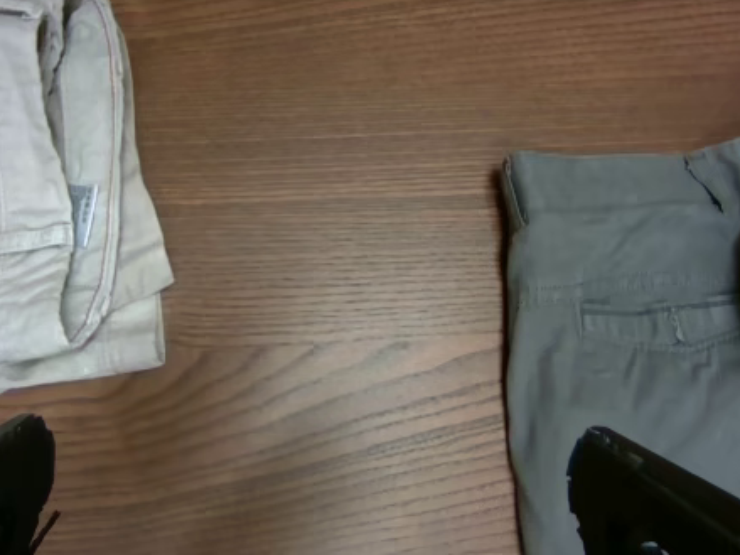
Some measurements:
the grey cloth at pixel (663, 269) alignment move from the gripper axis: right by 0.226 meters, then down by 0.093 meters
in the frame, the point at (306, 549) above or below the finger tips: below
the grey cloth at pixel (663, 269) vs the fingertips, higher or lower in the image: higher
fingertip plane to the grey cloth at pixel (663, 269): 0.242 meters
